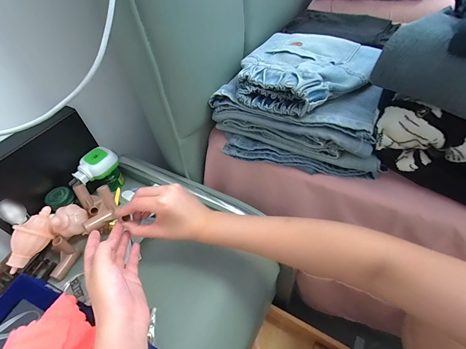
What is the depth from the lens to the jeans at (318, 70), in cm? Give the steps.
Opposite edges: (240, 63), (368, 82)
Real size parallel to the image plane ≈ 20.7 cm
Size in pixels = √((368 - 240)² + (82 - 63)²) = 129 px
Focal length ≈ 260 px
Depth = focal length · real size / size in pixels = 260 · 20.7 / 129 = 41.7 cm
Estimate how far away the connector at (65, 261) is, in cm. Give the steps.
Opposite edges: (59, 236), (59, 280)
Real size parallel to the image plane ≈ 7.0 cm
Size in pixels = 280 - 236 = 44 px
Depth = focal length · real size / size in pixels = 260 · 7.0 / 44 = 41.4 cm
